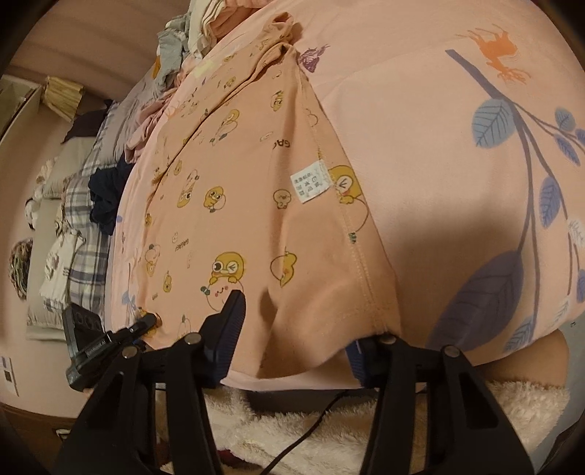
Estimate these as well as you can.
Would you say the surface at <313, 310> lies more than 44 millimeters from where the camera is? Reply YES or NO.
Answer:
YES.
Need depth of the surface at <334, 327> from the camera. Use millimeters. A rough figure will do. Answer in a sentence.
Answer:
Looking through the camera, the surface at <334, 327> is about 96 millimeters away.
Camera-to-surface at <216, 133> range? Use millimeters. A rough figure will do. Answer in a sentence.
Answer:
Along the camera's viewing axis, the surface at <216, 133> is 227 millimeters out.
